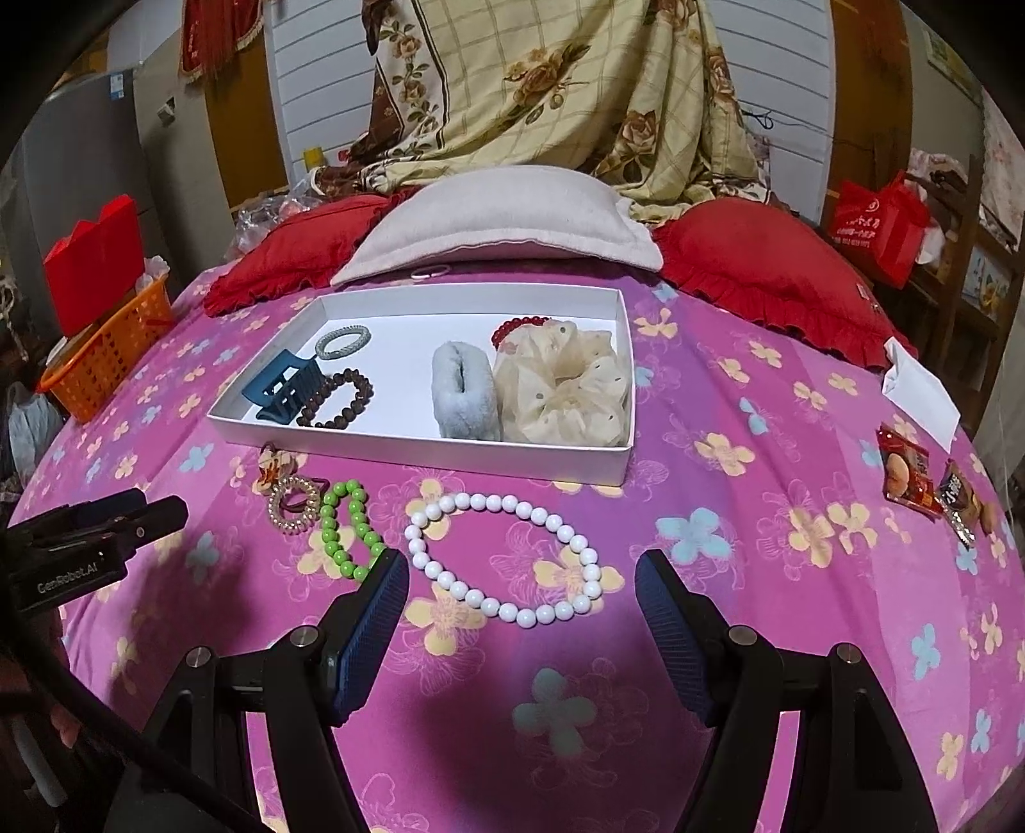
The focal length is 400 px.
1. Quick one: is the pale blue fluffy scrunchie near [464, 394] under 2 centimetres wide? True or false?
False.
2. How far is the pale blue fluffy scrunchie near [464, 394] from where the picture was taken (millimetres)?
217 millimetres.
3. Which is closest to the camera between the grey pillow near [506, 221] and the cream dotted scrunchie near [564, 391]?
The cream dotted scrunchie.
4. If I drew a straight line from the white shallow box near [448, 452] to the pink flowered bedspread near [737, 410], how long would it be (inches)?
8.1 inches.
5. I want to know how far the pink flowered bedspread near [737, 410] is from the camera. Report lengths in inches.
10.1 inches.
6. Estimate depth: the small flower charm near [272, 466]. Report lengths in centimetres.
24.6 centimetres.
